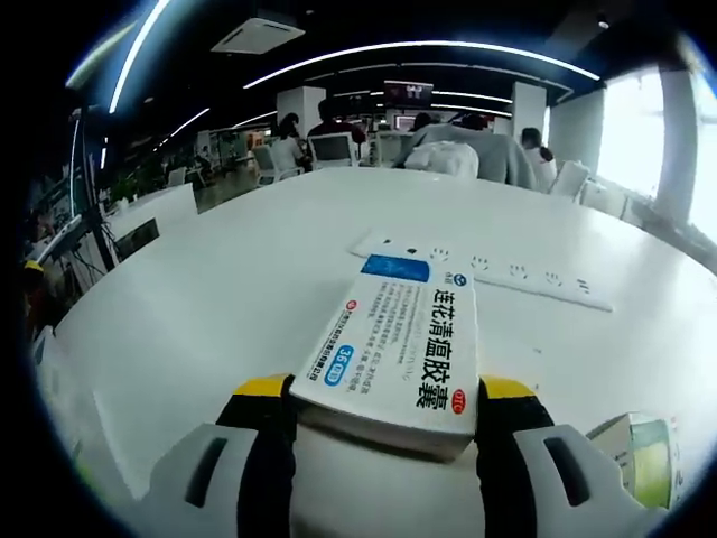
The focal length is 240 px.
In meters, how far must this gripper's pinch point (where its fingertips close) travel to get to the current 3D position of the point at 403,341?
0.026

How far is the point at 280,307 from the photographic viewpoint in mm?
177

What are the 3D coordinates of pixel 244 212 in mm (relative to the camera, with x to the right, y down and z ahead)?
(-270, -120, 401)

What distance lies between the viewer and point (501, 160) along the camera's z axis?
2.800 ft

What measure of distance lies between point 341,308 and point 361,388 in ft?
0.172

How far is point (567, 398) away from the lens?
3.91 inches

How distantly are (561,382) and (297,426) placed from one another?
0.161 m

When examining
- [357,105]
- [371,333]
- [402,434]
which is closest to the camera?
[402,434]

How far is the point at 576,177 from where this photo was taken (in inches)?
56.28

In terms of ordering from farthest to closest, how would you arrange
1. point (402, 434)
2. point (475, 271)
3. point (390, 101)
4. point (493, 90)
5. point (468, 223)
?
point (493, 90) → point (390, 101) → point (468, 223) → point (475, 271) → point (402, 434)

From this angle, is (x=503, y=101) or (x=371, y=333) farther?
(x=503, y=101)

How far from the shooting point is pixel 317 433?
96mm

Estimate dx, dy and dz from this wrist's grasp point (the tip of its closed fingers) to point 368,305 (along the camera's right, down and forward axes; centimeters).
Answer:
(-1.9, -3.7, 0.8)

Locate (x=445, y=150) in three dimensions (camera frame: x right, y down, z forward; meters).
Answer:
(0.251, -0.486, 0.833)

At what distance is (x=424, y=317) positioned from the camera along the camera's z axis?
0.421 ft

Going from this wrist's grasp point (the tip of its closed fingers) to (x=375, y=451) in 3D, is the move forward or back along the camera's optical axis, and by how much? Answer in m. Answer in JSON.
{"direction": "back", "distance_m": 0.038}

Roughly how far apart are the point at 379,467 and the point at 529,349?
0.124 meters

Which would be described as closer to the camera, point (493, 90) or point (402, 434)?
point (402, 434)

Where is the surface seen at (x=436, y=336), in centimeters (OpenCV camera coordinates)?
(2.8, 3.2, 11.6)

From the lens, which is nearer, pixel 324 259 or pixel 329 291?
pixel 329 291

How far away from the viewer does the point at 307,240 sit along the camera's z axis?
27.9 cm

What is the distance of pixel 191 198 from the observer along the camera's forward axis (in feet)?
4.351

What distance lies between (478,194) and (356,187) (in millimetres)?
278

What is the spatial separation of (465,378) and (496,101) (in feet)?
21.621

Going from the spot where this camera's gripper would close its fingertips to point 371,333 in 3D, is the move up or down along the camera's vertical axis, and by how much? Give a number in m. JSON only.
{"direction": "up", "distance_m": 0.025}

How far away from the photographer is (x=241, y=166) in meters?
4.367

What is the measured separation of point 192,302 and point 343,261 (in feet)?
0.535
